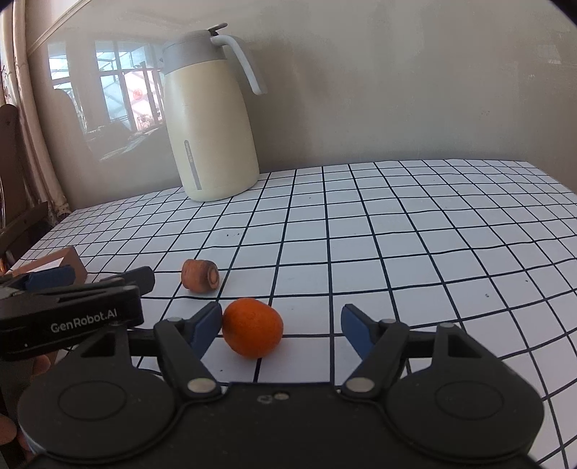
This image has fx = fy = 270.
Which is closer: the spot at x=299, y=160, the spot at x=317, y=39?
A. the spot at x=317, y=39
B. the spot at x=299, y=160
A
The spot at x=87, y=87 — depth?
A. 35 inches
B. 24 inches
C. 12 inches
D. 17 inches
D
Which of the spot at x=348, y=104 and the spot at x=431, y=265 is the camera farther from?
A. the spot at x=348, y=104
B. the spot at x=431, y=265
A
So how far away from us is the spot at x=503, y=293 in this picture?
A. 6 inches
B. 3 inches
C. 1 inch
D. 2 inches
A
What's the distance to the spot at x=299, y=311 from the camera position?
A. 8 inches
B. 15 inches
A
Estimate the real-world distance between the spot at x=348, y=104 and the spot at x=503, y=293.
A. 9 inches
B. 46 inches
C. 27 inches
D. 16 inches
D
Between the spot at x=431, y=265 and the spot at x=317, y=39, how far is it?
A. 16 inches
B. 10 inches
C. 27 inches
A
